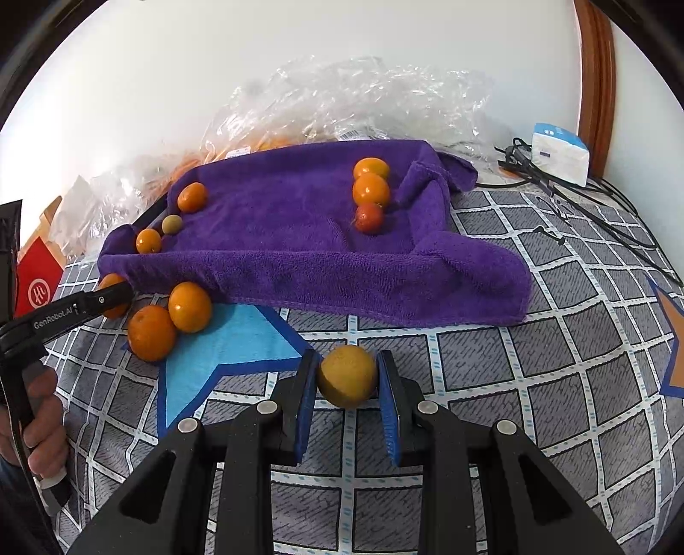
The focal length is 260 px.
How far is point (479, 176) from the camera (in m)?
0.251
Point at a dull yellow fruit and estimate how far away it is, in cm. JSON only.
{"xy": [347, 375], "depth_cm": 10.2}
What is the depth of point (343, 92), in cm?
30.9
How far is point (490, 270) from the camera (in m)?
0.121
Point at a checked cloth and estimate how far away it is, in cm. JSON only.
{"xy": [555, 362], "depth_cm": 10.5}
